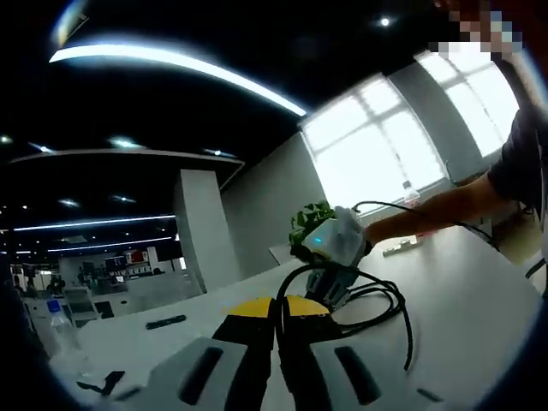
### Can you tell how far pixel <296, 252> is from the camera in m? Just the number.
0.31

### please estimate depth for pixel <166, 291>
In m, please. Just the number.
0.80

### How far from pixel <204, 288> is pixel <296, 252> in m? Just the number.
2.65

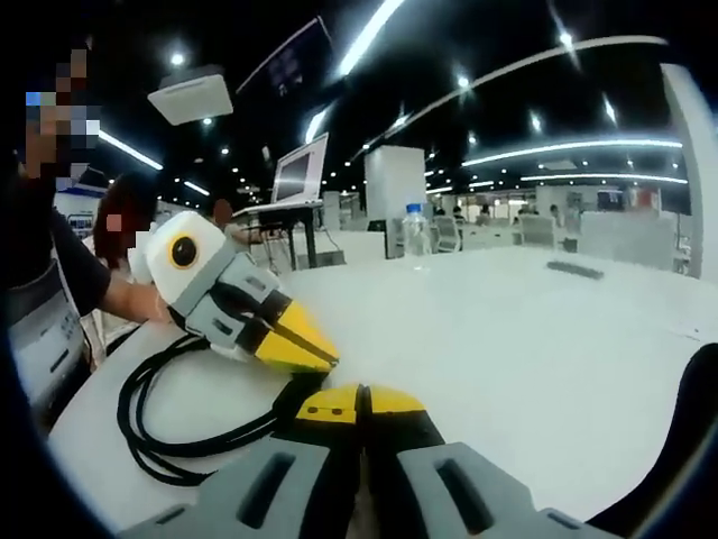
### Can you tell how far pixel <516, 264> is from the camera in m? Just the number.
0.51

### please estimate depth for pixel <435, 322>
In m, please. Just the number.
0.24

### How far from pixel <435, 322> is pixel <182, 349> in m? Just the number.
0.27

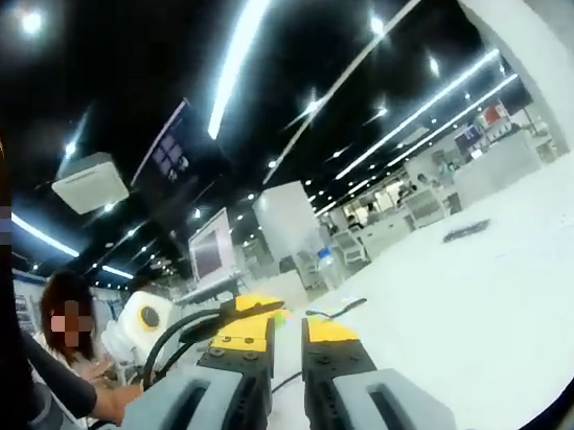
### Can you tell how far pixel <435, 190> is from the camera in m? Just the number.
1.95

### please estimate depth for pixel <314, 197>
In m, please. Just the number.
5.77

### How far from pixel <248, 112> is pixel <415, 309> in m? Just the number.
3.15

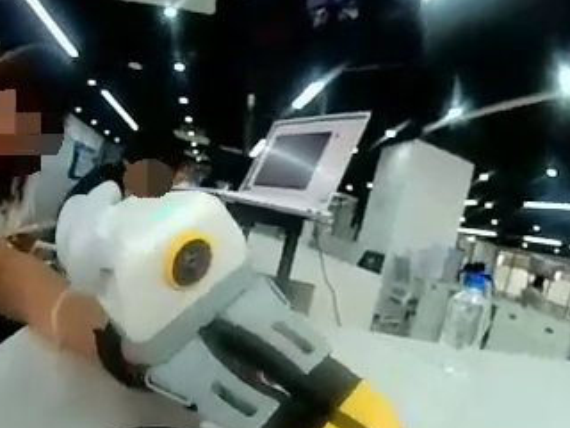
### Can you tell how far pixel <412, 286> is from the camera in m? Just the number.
4.24

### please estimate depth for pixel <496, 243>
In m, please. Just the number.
4.80

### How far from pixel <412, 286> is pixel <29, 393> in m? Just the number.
4.46

